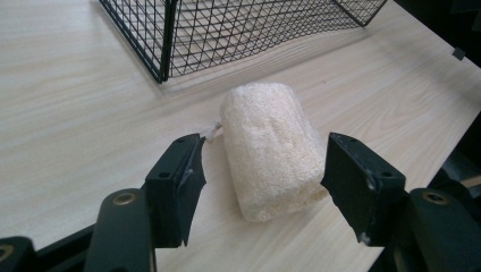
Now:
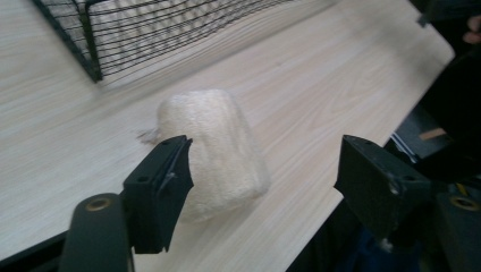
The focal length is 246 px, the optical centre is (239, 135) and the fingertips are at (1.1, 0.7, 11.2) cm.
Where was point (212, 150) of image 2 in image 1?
[283, 134]
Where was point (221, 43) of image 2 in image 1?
[269, 61]
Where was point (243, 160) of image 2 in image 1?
[314, 144]
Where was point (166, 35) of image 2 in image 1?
[226, 46]
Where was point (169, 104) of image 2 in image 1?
[236, 94]
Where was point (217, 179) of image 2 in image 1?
[290, 161]
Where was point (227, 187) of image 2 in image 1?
[302, 168]
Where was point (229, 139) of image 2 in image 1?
[298, 125]
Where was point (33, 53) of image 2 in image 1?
[108, 58]
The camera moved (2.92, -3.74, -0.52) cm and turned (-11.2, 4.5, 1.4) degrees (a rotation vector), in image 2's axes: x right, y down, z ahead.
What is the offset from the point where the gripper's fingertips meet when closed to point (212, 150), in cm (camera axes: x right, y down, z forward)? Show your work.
Same point in image 1: (283, 134)
Lens distortion: small
Without the rotation = (283, 134) rotated by (11.2, -4.5, -1.4) degrees = (263, 85)
Shift in y = 85 - 150 = -65 px
Pixels from centre = 85 - 135 = -50 px
Depth = (focal length * move down - pixels from centre * move ahead) / shift = (246 * (-3.74) - (-50) * (-0.52)) / (-65) = (-920.04 - 26) / (-65) = -946.04 / (-65) = 14.6 cm
Right of the camera = (x - centre x) * depth / focal length = (212 - 239) * 14.6 / 246 = -1.6 cm
Down from the camera = (y - centre y) * depth / focal length = (150 - 135) * 14.6 / 246 = 0.9 cm
From the fingertips = (right, down, depth) - fingertips = (-1.6, 0.9, 14.6) - (1.1, 0.7, 11.2) = (-2.7, 0.2, 3.4) cm
If I closed now, would that point be between the fingertips? no
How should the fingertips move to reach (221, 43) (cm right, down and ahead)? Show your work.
Same point in image 1: (269, 61)
Lens distortion: small
Without the rotation = (269, 61) rotated by (11.2, -4.5, -1.4) degrees = (249, 5)
Shift in y = 5 - 43 = -38 px
Pixels from centre = 5 - 135 = -130 px
Depth = (focal length * move down - pixels from centre * move ahead) / shift = (246 * (-3.74) - (-130) * (-0.52)) / (-38) = (-920.04 - 67.6) / (-38) = -987.64 / (-38) = 26.0 cm
Right of the camera = (x - centre x) * depth / focal length = (221 - 239) * 26.0 / 246 = -1.9 cm
Down from the camera = (y - centre y) * depth / focal length = (43 - 135) * 26.0 / 246 = -9.7 cm
From the fingertips = (right, down, depth) - fingertips = (-1.9, -9.7, 26.0) - (1.1, 0.7, 11.2) = (-3.0, -10.4, 14.8) cm
If I closed now, would that point be between the fingertips? no
